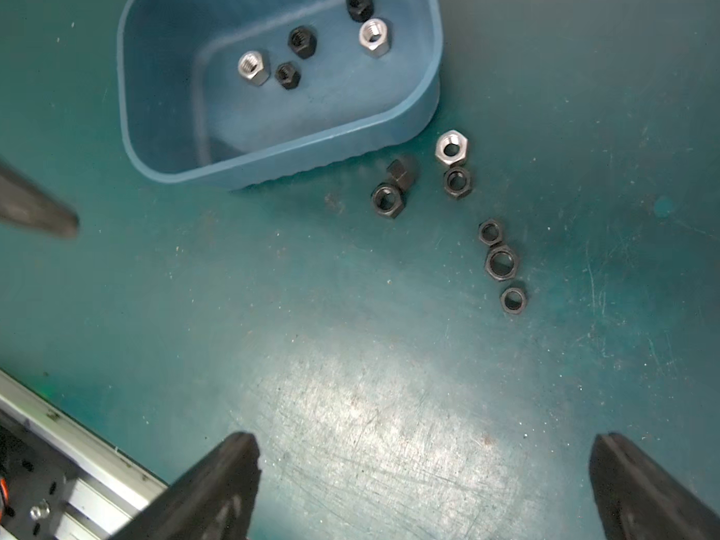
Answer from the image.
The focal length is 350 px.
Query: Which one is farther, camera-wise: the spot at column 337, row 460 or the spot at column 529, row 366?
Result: The spot at column 337, row 460 is deeper.
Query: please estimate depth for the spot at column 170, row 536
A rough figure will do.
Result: 7 cm from the camera.
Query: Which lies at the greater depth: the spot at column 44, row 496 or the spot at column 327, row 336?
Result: Probably the spot at column 44, row 496.
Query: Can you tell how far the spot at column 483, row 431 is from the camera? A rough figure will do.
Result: Around 25 cm.
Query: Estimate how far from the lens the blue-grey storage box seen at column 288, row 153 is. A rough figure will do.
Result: About 26 cm.
